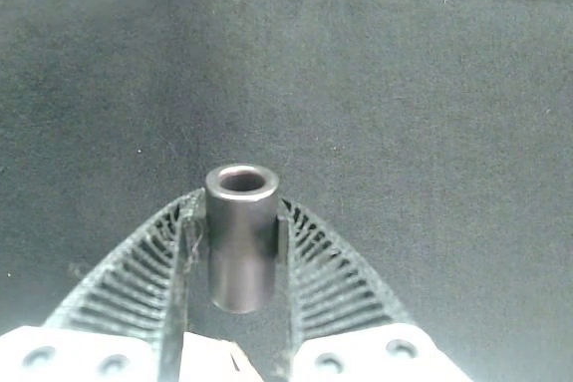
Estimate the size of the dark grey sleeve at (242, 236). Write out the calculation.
True size ≈ 4.2 cm
Edges: (241, 163), (245, 312)
Apparent size = sqrt((245 - 241)^2 + (312 - 163)^2) = 149 px
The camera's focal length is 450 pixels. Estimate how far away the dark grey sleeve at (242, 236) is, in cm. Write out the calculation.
Depth = focal length * true size / apparent size = 450 * 4.2 / 149 = 12.7 cm
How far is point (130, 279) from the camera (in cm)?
9.4
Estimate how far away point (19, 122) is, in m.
0.23
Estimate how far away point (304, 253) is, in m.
0.11
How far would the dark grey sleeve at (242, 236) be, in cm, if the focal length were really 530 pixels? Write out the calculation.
Depth = focal length * true size / apparent size = 530 * 4.2 / 149 = 14.9 cm
